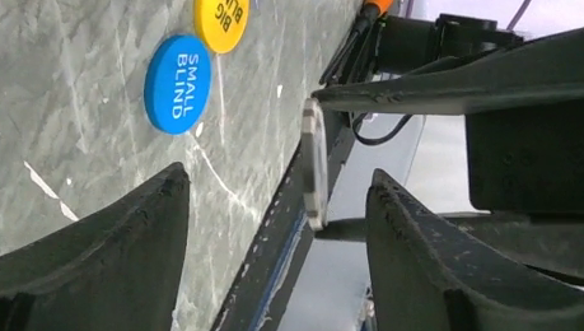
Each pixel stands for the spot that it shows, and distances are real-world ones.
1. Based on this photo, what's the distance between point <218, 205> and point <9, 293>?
28.9 cm.
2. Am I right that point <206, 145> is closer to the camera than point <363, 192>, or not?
Yes.
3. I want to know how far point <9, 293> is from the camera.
6.5 cm.
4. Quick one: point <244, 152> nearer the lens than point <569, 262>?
No.
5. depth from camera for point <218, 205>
35.3 cm.
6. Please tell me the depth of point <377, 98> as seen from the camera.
16.2 cm.
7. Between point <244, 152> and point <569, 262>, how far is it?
24.4 cm.
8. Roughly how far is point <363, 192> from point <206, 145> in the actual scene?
36.1 cm.
